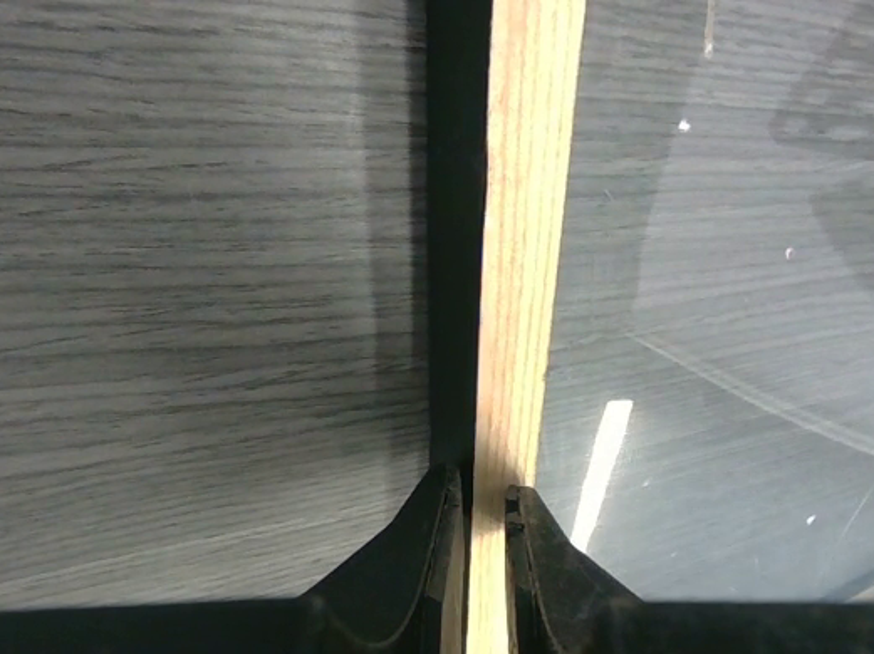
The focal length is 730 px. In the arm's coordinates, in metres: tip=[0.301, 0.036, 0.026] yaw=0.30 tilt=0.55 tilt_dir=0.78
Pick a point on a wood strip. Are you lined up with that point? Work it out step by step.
Wood strip: at (535, 46)
Spot straight below the gripper: (450, 445)
Gap right in the image: about 0.014 m
Gap up in the image: about 0.082 m
Image right, in the arm's axes = (cos(yaw), sin(yaw)) = (cos(0.30), sin(0.30)) = (0.955, 0.296)
Image up, in the arm's axes = (-sin(yaw), cos(yaw)) = (-0.296, 0.955)
Move = gap right * image right + gap up * image up = 0.014 * (0.955, 0.296) + 0.082 * (-0.296, 0.955) = (-0.011, 0.082) m
Target = tip + move = (0.301, 0.036) + (-0.011, 0.082) = (0.290, 0.118) m
Length of the move = sqrt((-0.011)^2 + 0.082^2) = 0.083 m
Lined up (within 0.02 m)? 0.083 >= 0.02, so no
